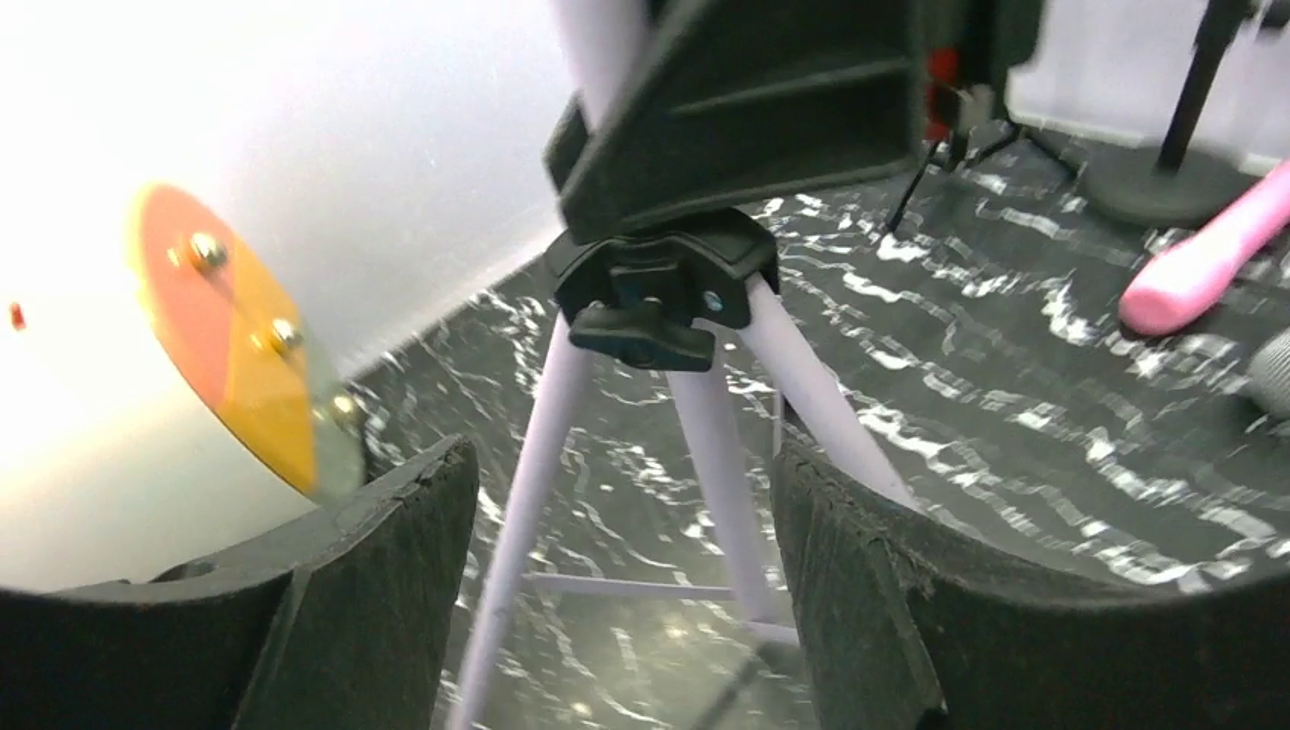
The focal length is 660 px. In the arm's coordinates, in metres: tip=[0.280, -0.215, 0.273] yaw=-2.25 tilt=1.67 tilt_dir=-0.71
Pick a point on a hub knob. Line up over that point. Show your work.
Hub knob: at (647, 323)
Spot straight below the gripper: below the image
Offset right in the image ≈ 0.009 m
Offset up in the image ≈ 0.028 m
Image right, in the arm's axes = (cos(yaw), sin(yaw)) = (cos(-2.25), sin(-2.25)) = (-0.628, -0.778)
Image up, in the arm's axes = (-sin(yaw), cos(yaw)) = (0.778, -0.628)
Move = offset right · image right + offset up · image up = 0.009 · (-0.628, -0.778) + 0.028 · (0.778, -0.628) = (0.016, -0.025) m
Goal = tip + move = (0.280, -0.215) + (0.016, -0.025) = (0.296, -0.240) m
Distance to move = √(0.016² + (-0.025)²) = 0.030 m
Lined up to begin with (within 0.02 m)? 0.030 ≥ 0.02, so no
